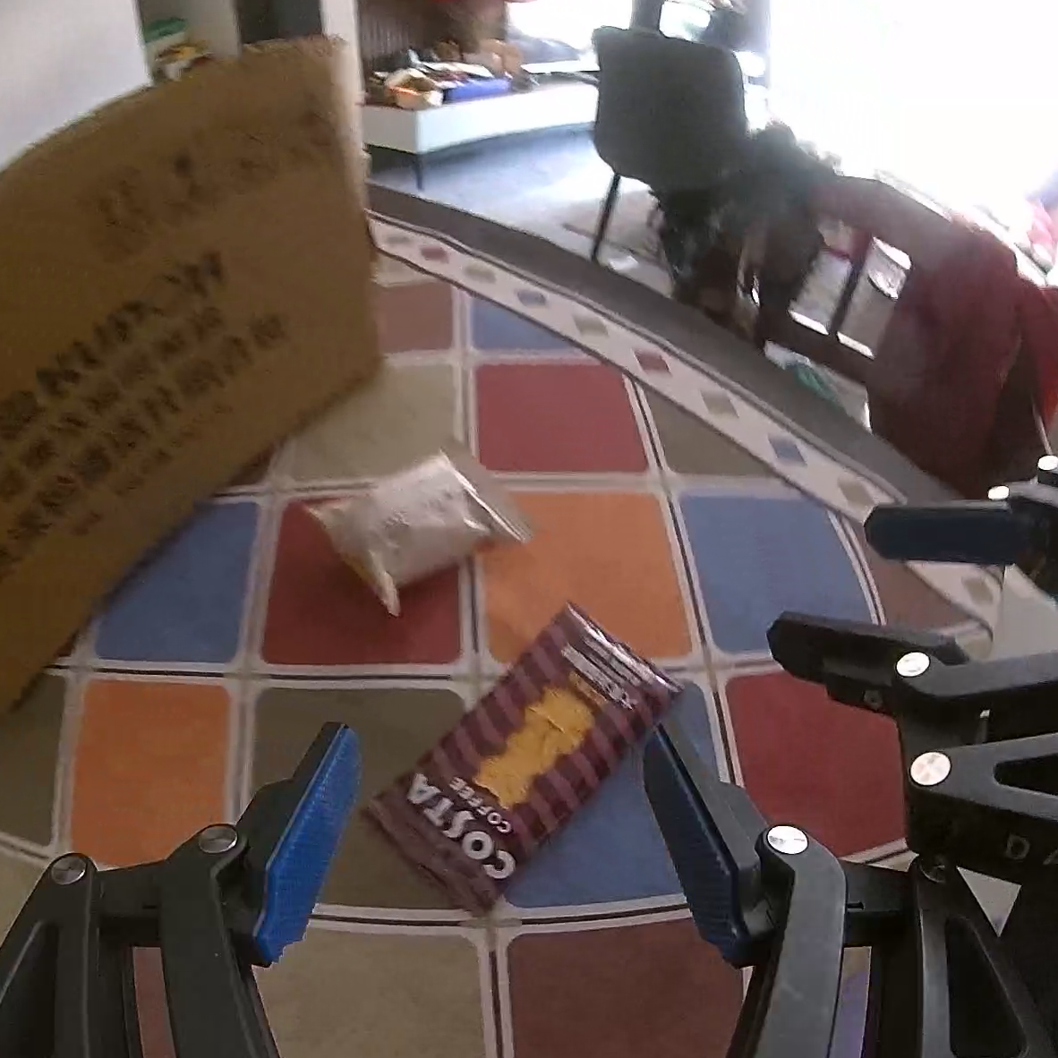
Seen from the wrist camera, is moving the white pouch toward the cardboard box seen at (78,360) a move to the right or to the left?
[1] right [2] left
2
Someone wants to drag the cardboard box seen at (78,360) to the Costa coffee snack packet. Do they drag it right or left in the picture?
[1] left [2] right
2
To get the cardboard box seen at (78,360) onto the Costa coffee snack packet, is the required image direction down or up?
[1] up [2] down
2
Based on the image, is the Costa coffee snack packet less than 3 cm across?
[1] No [2] Yes
1
can you tell me if the white pouch is down or up from the Costa coffee snack packet in the picture?
[1] down [2] up
2
